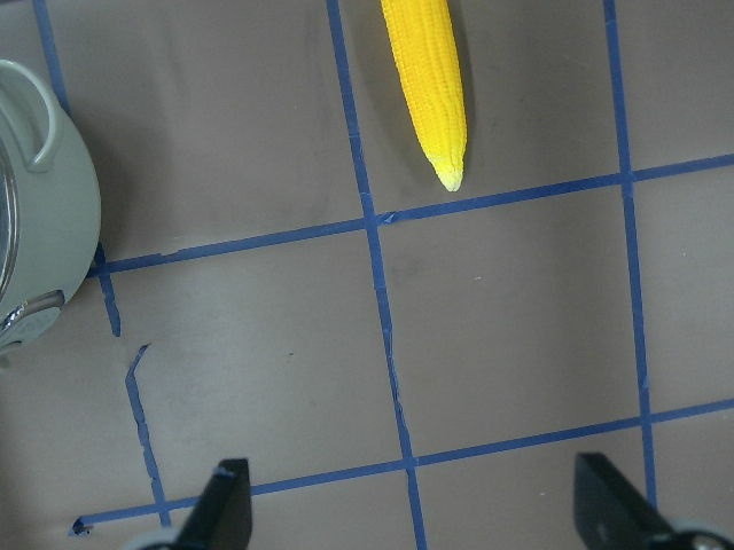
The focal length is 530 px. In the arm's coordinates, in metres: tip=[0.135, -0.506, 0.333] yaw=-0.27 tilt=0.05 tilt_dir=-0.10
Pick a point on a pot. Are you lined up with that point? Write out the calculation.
Pot: at (49, 189)
Spot straight below the gripper: (369, 304)
Gap right in the picture ≈ -0.223 m
Gap up in the picture ≈ 0.102 m
Picture right, in the arm's axes = (cos(yaw), sin(yaw)) = (cos(-0.27), sin(-0.27)) = (0.964, -0.267)
Picture up, in the arm's axes = (-sin(yaw), cos(yaw)) = (0.267, 0.964)
Move = gap right * picture right + gap up * picture up = -0.223 * (0.964, -0.267) + 0.102 * (0.267, 0.964) = (-0.188, 0.158) m
New position = tip + move = (0.135, -0.506) + (-0.188, 0.158) = (-0.053, -0.348) m
Length of the move = sqrt((-0.188)^2 + 0.158^2) = 0.246 m
Lined up (within 0.02 m)? 0.246 >= 0.02, so no
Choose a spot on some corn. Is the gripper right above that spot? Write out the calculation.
Corn: at (419, 23)
Spot straight below the gripper: (369, 304)
Gap right in the picture ≈ 0.042 m
Gap up in the picture ≈ 0.228 m
Picture right, in the arm's axes = (cos(yaw), sin(yaw)) = (cos(-0.27), sin(-0.27)) = (0.964, -0.267)
Picture up, in the arm's axes = (-sin(yaw), cos(yaw)) = (0.267, 0.964)
Move = gap right * picture right + gap up * picture up = 0.042 * (0.964, -0.267) + 0.228 * (0.267, 0.964) = (0.101, 0.209) m
New position = tip + move = (0.135, -0.506) + (0.101, 0.209) = (0.236, -0.297) m
Length of the move = sqrt(0.101^2 + 0.209^2) = 0.232 m
Lined up (within 0.02 m)? 0.232 >= 0.02, so no
